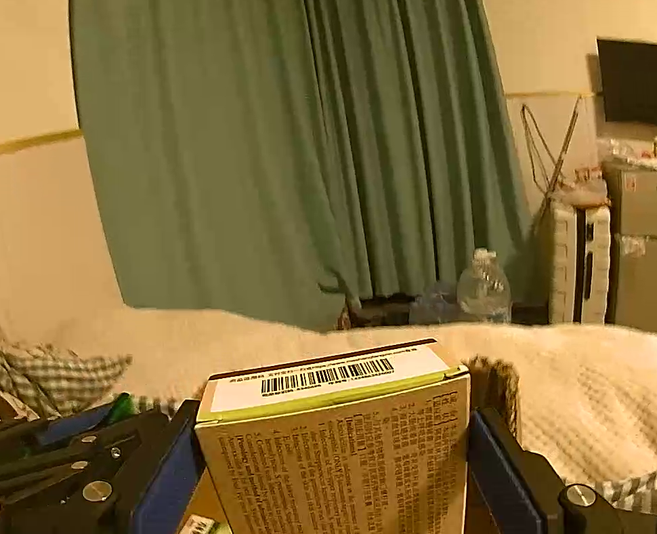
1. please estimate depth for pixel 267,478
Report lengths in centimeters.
9.1
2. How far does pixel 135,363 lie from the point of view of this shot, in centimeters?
66.5
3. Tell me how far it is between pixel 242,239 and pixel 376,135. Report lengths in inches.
44.1
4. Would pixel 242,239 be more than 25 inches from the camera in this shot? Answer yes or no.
Yes
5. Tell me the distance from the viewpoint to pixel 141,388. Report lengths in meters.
0.580
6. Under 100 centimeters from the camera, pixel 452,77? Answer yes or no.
No
